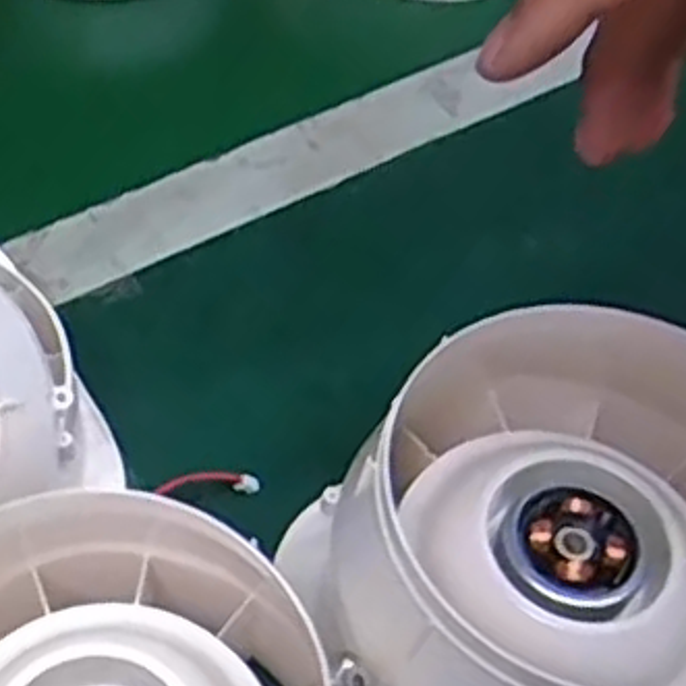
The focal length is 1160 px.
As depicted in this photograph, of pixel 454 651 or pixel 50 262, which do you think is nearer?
pixel 454 651

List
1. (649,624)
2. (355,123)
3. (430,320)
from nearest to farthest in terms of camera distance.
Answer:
(649,624)
(430,320)
(355,123)

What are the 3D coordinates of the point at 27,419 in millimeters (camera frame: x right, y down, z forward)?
(-95, 23, 341)

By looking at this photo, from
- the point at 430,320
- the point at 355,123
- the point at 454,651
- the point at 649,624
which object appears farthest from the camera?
the point at 355,123

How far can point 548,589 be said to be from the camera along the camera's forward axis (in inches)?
12.13

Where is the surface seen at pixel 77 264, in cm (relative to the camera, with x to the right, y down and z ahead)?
(-10.5, -3.1, 45.1)

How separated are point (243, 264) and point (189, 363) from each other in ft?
0.17

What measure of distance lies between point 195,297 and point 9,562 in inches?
6.10

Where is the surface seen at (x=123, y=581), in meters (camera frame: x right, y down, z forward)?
(-0.064, 0.069, 0.330)

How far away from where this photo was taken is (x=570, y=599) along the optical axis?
307 millimetres

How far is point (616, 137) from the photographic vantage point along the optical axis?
26.3cm

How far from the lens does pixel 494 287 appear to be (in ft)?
1.47

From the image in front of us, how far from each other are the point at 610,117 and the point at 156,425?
0.22 metres

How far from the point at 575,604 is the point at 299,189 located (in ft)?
0.77

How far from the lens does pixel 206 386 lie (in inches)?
16.90

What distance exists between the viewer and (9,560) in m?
0.32

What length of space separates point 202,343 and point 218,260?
3.8 centimetres

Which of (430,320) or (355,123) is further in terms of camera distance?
(355,123)

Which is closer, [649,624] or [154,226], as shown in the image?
[649,624]

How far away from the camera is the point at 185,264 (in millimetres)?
452

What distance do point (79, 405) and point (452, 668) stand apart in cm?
18.4

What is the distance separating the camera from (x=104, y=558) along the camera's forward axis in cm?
32.8

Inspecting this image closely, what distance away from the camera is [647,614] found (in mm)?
304
